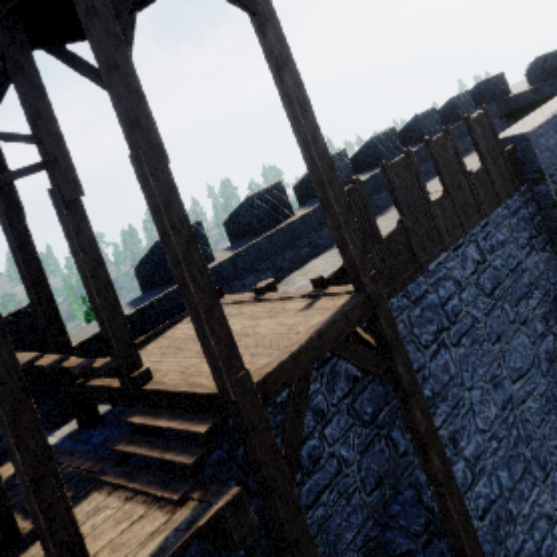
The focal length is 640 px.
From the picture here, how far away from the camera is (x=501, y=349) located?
1495cm

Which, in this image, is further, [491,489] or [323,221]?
[323,221]

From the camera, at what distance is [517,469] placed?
48.1 ft

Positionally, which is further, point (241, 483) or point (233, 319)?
point (233, 319)

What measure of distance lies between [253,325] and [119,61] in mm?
4846

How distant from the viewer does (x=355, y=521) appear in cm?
1094

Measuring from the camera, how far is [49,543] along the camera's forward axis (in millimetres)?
6513

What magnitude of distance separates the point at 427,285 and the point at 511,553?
5.01m

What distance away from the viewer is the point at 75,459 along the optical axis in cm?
943

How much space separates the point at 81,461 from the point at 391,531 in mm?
4939

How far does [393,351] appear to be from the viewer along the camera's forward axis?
10.1 metres

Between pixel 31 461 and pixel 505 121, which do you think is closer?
pixel 31 461

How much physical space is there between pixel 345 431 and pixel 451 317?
12.9 feet

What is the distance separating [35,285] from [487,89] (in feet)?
69.6

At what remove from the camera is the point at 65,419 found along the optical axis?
36.8 ft

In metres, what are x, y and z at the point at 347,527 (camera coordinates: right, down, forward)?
(0.88, 3.49, 10.79)

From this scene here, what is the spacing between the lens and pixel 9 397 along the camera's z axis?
20.5 ft

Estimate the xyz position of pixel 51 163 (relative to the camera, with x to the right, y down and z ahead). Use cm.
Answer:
(-314, -158, 836)

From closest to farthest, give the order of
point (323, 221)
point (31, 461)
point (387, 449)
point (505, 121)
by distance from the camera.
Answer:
point (31, 461) < point (387, 449) < point (323, 221) < point (505, 121)

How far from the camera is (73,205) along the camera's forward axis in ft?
28.3

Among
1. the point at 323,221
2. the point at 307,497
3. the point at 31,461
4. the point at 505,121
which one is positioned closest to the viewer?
the point at 31,461

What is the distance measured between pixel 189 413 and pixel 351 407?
3528mm

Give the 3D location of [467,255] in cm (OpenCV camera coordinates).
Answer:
(386, -66, 1453)
